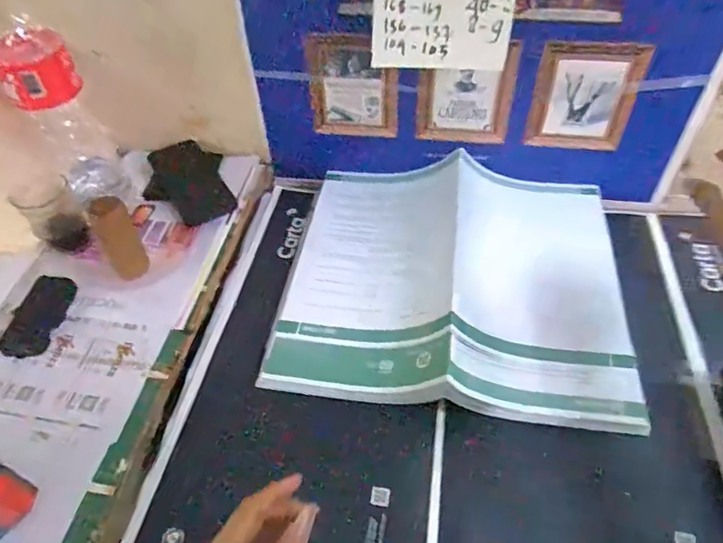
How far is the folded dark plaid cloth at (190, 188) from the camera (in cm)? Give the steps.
Opposite edges: (143, 196), (235, 197)
True span ~ 14.1 cm
Span in the image = sqrt((235 - 143)**2 + (197 - 196)**2) = 92 px
Focal length ~ 530 px
Depth = focal length * true span / span in the image = 530 * 14.1 / 92 = 81.2 cm
